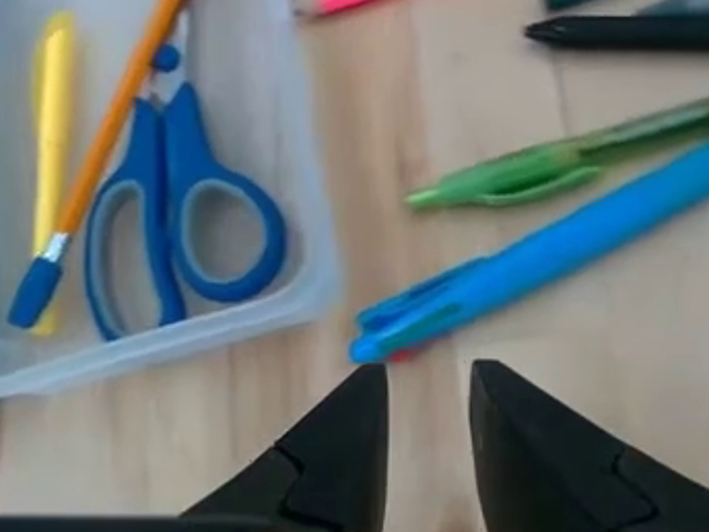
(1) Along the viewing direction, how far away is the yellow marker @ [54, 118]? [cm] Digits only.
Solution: 26.8
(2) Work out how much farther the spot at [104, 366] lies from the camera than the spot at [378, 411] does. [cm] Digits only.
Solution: 11.6
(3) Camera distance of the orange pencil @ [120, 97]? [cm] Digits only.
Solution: 25.6
